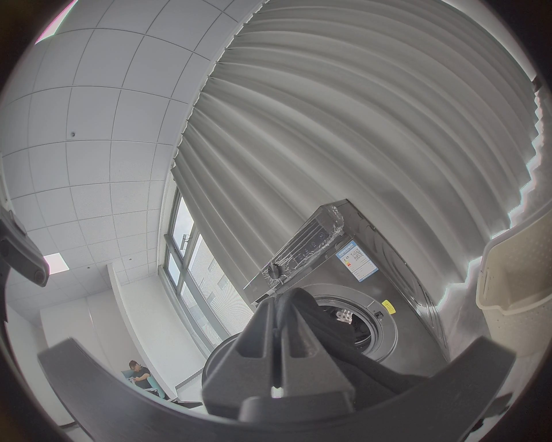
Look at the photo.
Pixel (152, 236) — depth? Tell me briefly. Its depth is about 249.7 centimeters.
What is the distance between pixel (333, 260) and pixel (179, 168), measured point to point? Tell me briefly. Estimated: 215.7 centimeters.
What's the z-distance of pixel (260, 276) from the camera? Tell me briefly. Roughly 60.4 centimeters from the viewpoint.
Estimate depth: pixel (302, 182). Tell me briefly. 90.9 centimeters from the camera.
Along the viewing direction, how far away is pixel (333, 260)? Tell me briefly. That's 40.9 centimeters.
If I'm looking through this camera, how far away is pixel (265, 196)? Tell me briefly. The depth is 107.7 centimeters.
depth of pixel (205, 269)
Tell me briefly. 223.6 centimeters, roughly.
